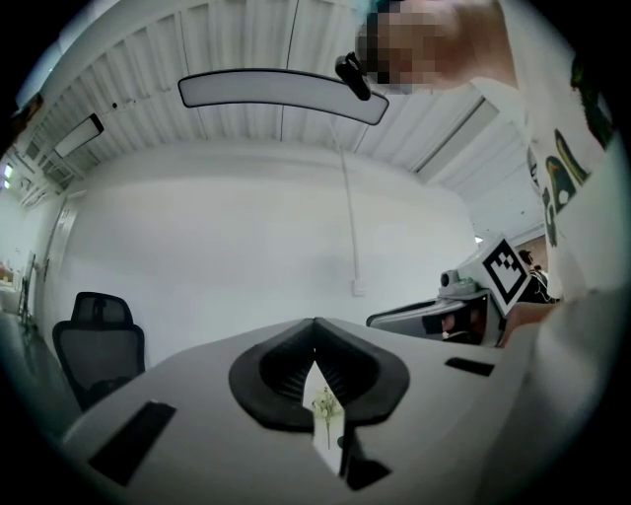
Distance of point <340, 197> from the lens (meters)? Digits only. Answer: 1.060
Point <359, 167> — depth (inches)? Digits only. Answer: 47.9
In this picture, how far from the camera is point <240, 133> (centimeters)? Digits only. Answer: 101.1
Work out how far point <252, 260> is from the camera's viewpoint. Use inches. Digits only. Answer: 31.7
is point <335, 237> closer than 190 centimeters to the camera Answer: yes
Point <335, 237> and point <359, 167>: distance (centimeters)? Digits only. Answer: 76.9
